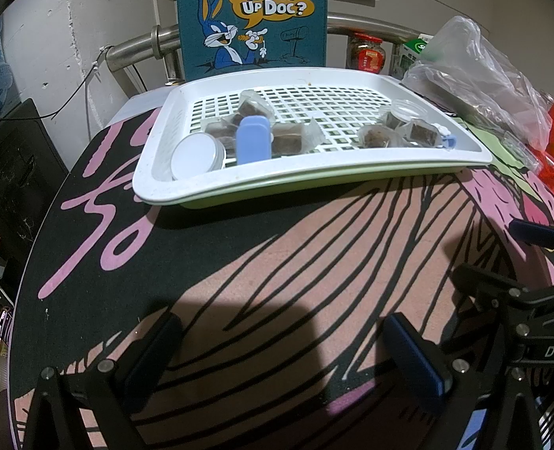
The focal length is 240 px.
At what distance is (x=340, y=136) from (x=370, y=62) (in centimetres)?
37.9

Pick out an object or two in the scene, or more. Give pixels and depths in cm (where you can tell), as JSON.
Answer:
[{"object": "blue case", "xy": [251, 142], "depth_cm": 13.8}, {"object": "round white lid", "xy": [194, 156], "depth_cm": 14.9}, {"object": "rabbit cartoon board", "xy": [252, 21]}, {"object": "white slotted tray", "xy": [459, 154], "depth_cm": 15.3}]

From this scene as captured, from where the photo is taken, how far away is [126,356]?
66 millimetres

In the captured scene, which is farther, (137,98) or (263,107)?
(137,98)

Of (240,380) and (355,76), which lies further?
(355,76)

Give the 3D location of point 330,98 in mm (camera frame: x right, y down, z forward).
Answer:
(67, -163, 275)

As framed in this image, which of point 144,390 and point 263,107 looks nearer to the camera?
point 144,390

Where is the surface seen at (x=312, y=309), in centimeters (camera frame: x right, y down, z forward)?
(1.8, 4.2, 11.4)

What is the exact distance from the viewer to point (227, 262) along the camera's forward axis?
0.439ft

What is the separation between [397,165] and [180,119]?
218mm

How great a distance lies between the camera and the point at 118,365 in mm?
60

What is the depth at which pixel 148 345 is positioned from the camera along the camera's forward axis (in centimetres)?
7.5

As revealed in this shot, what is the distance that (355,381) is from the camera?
89 mm

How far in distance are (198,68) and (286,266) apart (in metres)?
0.393

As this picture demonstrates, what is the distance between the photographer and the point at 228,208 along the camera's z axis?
0.161m

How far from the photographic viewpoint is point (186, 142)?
153mm

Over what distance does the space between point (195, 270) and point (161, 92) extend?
1.374 feet

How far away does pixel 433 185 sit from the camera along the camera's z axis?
0.584ft
